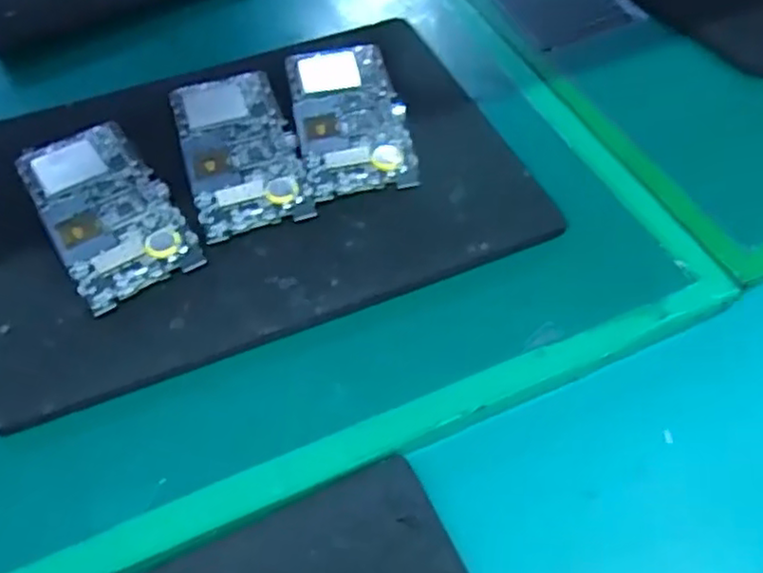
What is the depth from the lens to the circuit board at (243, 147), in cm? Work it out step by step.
Edges: (221, 79), (260, 227)
Actual span across the line of sight ≈ 10.4 cm
Apparent span = √((260 − 221)² + (227 − 79)²) = 153 px
Focal length ≈ 690 px
Depth = focal length × actual span ÷ apparent span = 690 × 10.4 ÷ 153 = 46.9 cm
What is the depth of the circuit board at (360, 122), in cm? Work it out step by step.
Edges: (340, 48), (364, 191)
Actual span across the line of sight ≈ 10.3 cm
Apparent span = √((364 − 340)² + (191 − 48)²) = 145 px
Depth = focal length × actual span ÷ apparent span = 690 × 10.3 ÷ 145 = 49.0 cm
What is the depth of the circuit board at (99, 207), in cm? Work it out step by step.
Edges: (72, 135), (148, 287)
Actual span across the line of sight ≈ 10.8 cm
Apparent span = √((148 − 72)² + (287 − 135)²) = 170 px
Depth = focal length × actual span ÷ apparent span = 690 × 10.8 ÷ 170 = 43.8 cm
